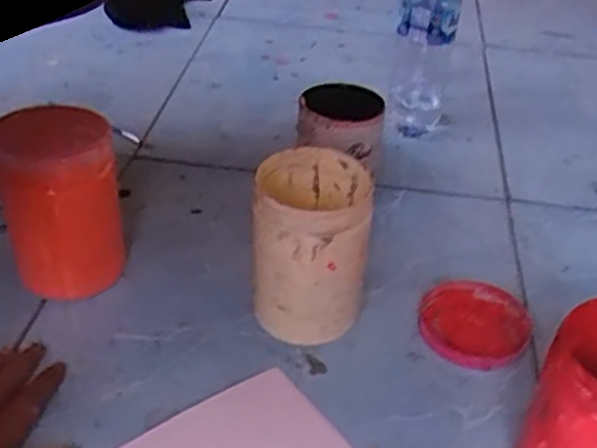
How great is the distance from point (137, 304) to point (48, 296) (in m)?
0.072

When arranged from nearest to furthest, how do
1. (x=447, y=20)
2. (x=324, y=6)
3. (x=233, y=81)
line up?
(x=447, y=20)
(x=233, y=81)
(x=324, y=6)

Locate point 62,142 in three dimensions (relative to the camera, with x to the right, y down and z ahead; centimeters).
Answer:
(-17.5, -6.1, 54.9)

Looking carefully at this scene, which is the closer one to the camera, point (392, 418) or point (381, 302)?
point (392, 418)

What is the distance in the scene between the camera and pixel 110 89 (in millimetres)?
890

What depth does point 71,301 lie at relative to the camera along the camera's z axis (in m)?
0.610

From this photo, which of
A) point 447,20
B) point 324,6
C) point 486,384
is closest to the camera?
point 486,384

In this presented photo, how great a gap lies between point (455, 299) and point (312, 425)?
0.576 ft

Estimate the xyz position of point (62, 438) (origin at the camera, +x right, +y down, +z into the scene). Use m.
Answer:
(-0.162, 0.147, 0.507)

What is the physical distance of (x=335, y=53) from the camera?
103.3 cm

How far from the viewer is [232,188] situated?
0.766 meters

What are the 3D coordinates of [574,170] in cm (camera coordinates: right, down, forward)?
(32.0, -6.2, 84.2)

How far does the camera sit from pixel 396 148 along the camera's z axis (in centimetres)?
83.6

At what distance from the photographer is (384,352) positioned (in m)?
0.583

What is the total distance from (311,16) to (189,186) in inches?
19.50

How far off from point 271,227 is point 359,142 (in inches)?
8.12

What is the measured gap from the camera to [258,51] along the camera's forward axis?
3.358 feet

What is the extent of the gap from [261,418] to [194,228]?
23.6 cm

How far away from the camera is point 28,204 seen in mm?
564

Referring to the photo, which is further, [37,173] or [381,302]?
[381,302]

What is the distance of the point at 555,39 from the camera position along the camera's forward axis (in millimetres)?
1103

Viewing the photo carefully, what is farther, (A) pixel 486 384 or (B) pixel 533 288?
(B) pixel 533 288

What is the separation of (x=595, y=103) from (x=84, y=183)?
0.747 meters
